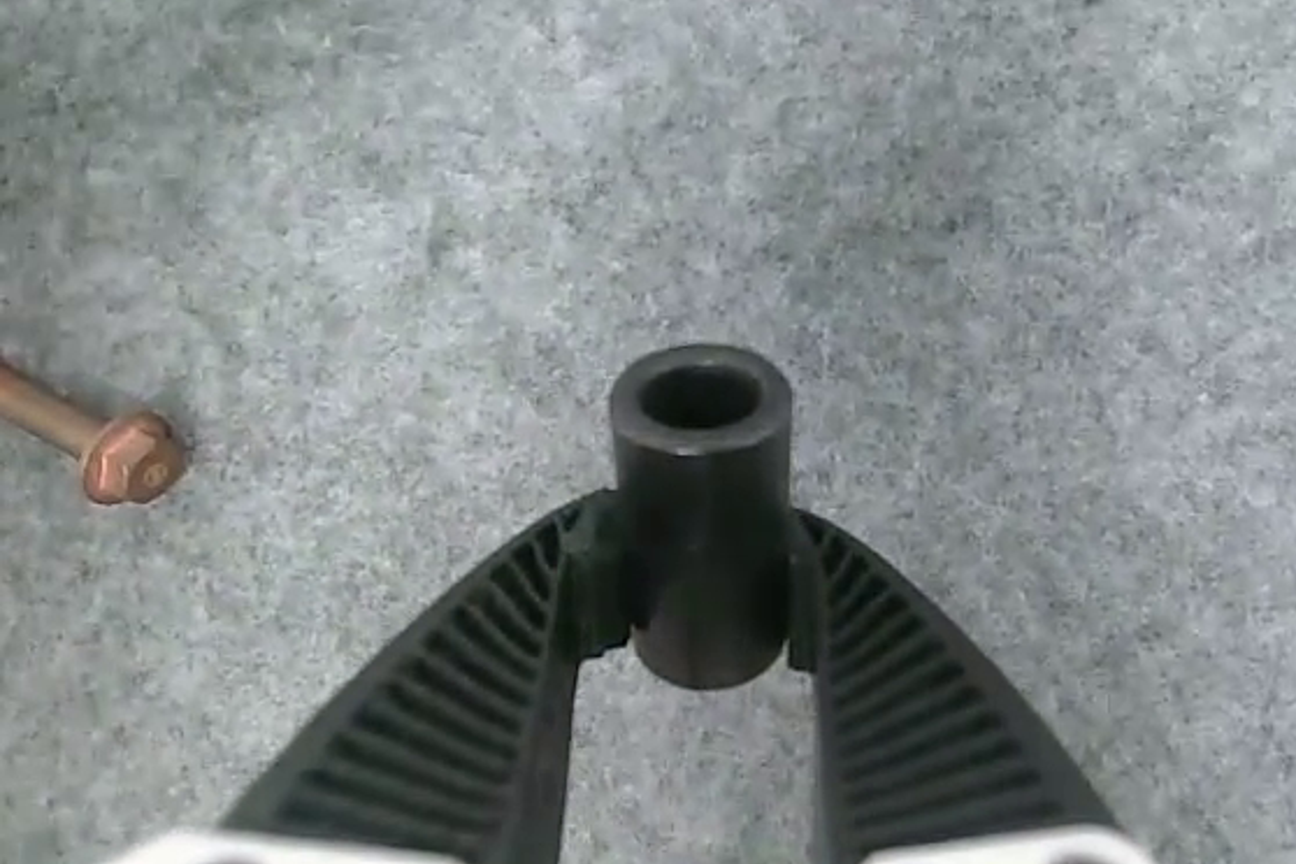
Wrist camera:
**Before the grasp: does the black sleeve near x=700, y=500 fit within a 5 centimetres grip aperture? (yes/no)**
yes

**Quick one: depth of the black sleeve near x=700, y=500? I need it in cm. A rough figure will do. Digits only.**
11

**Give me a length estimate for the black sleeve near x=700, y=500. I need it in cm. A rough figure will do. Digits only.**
4

